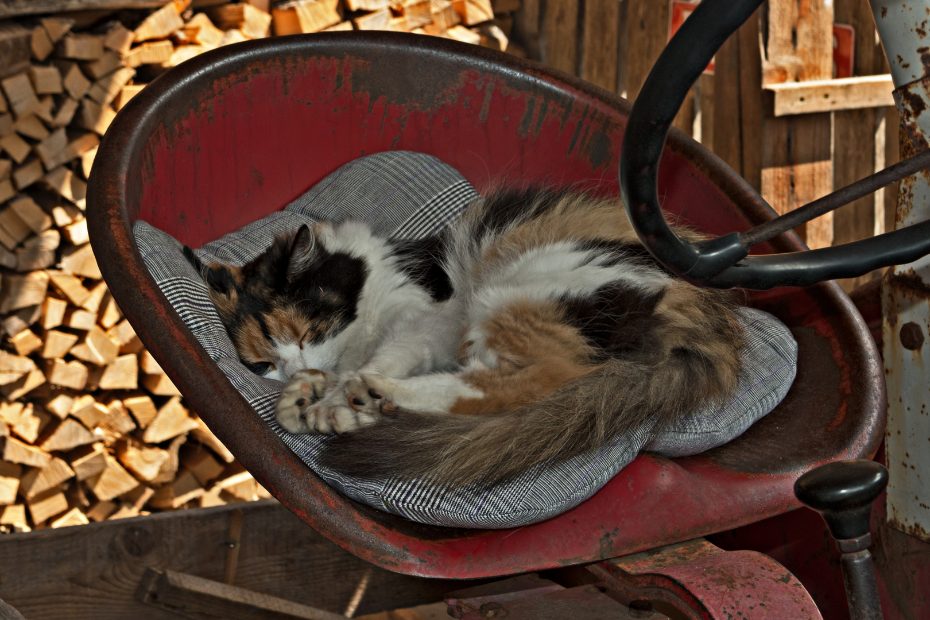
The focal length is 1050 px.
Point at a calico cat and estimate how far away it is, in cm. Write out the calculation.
Position in the image: (475, 337)
Edge pixels: (233, 337), (739, 337)
Span in pixels = 739 - 233 = 506 px
Actual span: about 30.7 cm
Distance = focal length * actual span / span in pixels = 1050 * 30.7 / 506 = 63.7 cm
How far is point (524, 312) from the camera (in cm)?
64.0
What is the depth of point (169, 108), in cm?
66.9
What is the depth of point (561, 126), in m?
0.80
